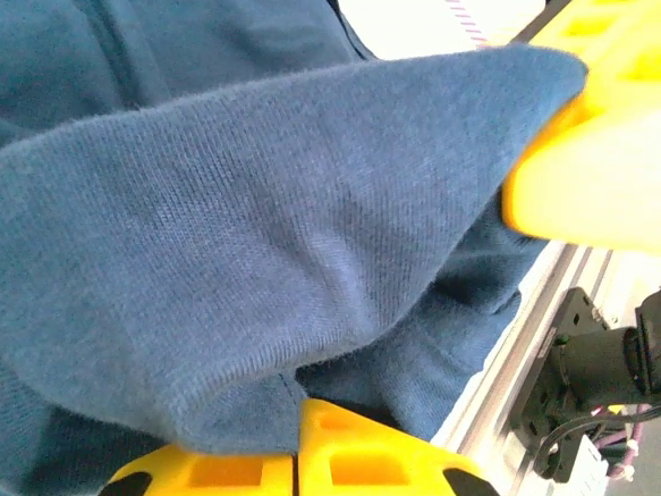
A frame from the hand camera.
(1) Please estimate the fingertips' distance from the t-shirt @ x=230, y=232. In cm, please.
Solution: 5.2
